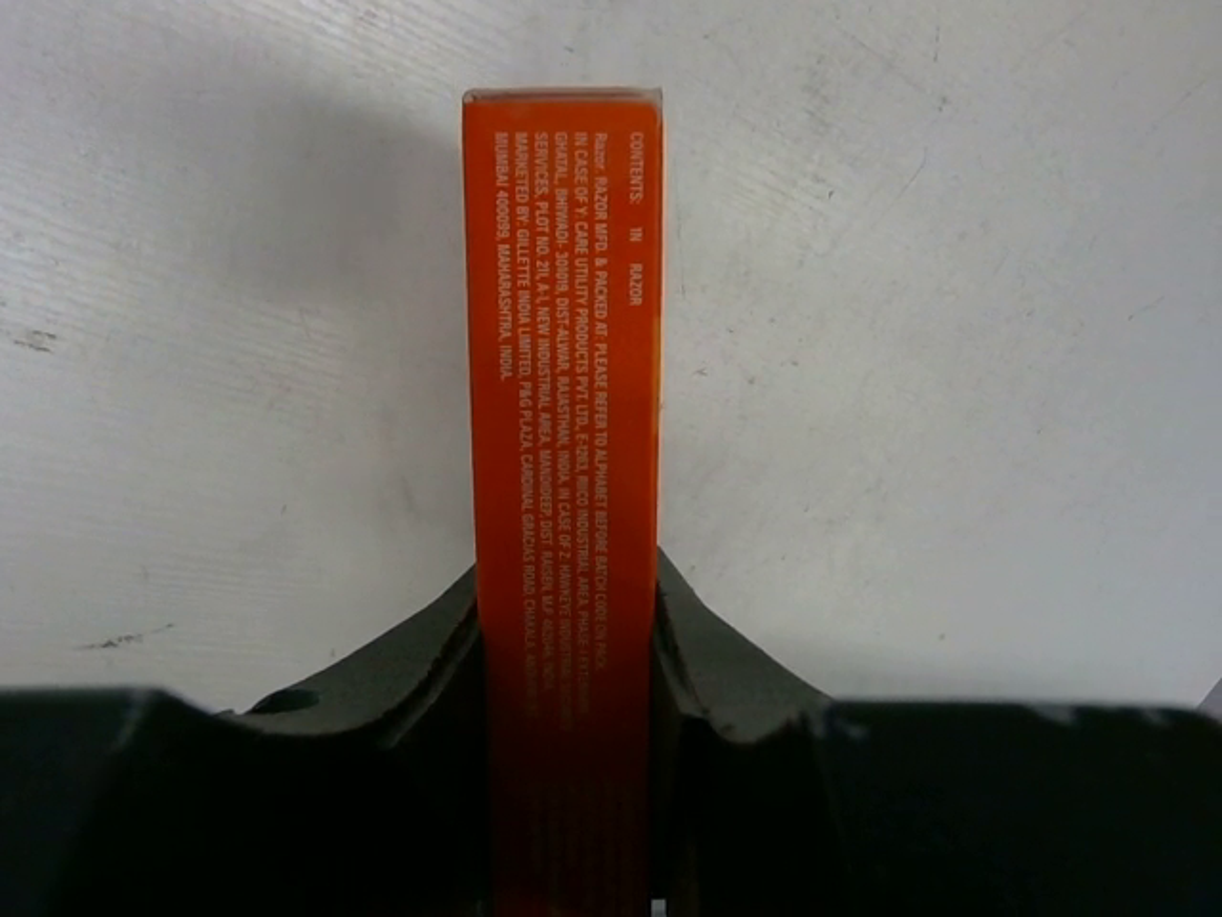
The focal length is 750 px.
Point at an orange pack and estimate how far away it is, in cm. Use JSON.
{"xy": [562, 167], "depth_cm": 8.7}
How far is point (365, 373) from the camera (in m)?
0.238
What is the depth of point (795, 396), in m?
0.307
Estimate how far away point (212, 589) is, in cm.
25.3
